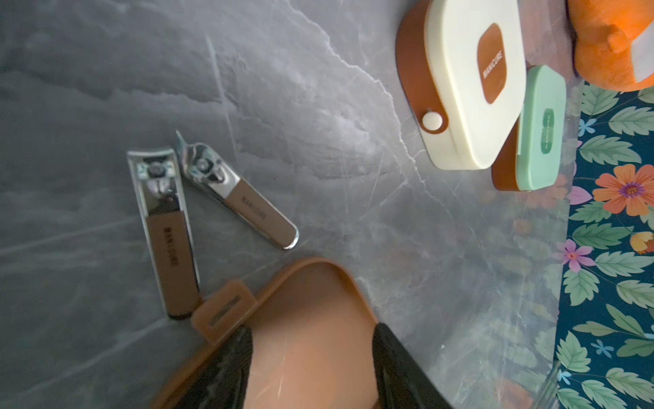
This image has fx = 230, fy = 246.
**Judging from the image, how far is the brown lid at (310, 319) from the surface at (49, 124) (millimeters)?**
Best guess: 112 millimeters.

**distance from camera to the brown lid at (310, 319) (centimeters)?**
I'd estimate 11.1 centimeters.

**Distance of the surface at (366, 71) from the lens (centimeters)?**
I'd say 11.9 centimeters.

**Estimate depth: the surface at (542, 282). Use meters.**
About 0.351 meters from the camera.

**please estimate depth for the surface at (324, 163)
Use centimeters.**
11.0 centimeters.

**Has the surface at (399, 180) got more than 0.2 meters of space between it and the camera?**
nope

